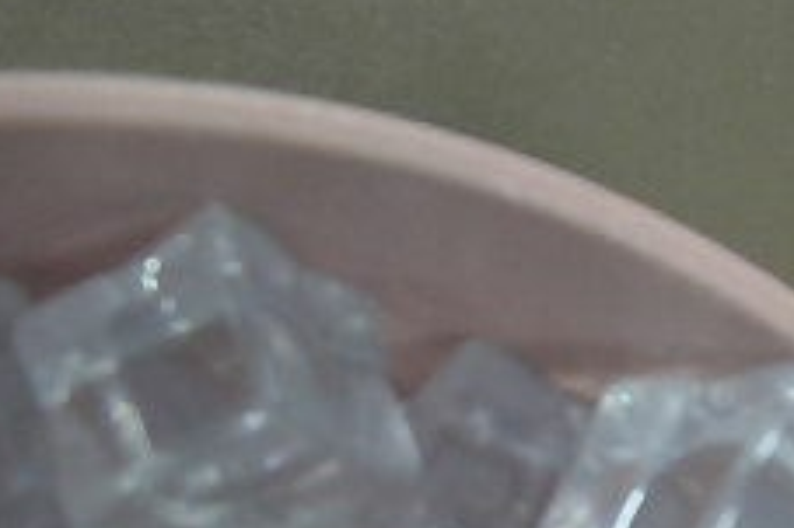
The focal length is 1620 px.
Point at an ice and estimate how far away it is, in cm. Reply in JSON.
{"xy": [215, 393], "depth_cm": 13.2}
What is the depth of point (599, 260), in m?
0.123
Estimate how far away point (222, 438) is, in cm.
13.4
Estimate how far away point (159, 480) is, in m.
0.135
